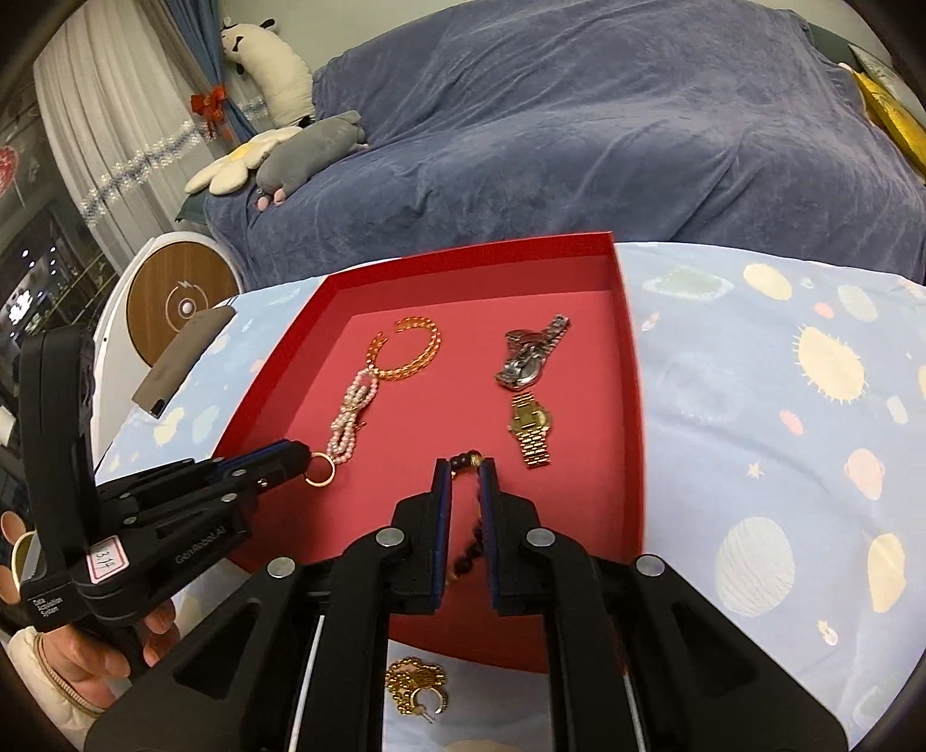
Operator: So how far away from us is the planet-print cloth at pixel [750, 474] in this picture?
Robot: 5.1 in
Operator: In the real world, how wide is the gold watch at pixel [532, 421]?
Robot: 0.8 in
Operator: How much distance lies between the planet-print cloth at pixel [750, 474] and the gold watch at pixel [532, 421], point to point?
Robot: 4.8 in
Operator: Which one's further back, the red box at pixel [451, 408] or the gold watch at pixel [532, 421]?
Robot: the red box
